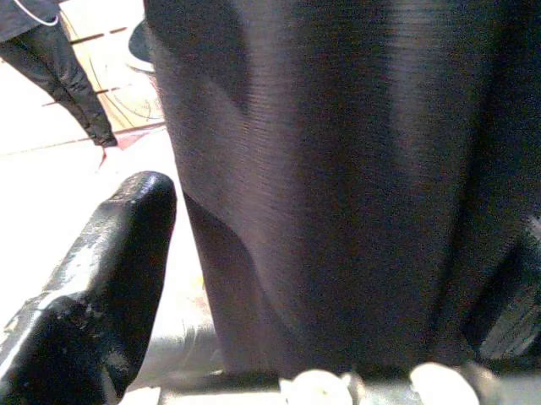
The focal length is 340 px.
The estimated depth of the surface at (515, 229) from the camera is 6.3 cm.
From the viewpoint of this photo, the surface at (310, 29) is 5.5 cm away.
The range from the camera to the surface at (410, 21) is 5.3 cm.
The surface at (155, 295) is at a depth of 7.5 cm.
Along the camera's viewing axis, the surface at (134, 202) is 7.3 cm out.
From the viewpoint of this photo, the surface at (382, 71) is 5.8 cm away.
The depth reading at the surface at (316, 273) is 7.5 cm.
